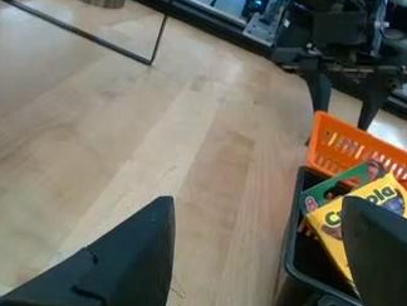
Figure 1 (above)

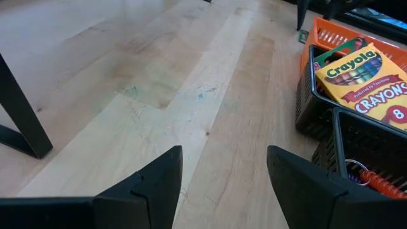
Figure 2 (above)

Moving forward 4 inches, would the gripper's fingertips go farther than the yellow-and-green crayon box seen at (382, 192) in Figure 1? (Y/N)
N
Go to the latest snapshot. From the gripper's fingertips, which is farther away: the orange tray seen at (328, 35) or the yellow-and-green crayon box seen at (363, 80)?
orange tray
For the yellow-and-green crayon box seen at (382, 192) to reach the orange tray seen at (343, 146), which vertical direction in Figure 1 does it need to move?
up
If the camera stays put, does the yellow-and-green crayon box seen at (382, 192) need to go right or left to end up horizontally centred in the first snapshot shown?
left
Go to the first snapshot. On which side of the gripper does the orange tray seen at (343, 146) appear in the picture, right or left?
right
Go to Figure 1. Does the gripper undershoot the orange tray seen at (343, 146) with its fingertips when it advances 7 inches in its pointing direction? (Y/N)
Y
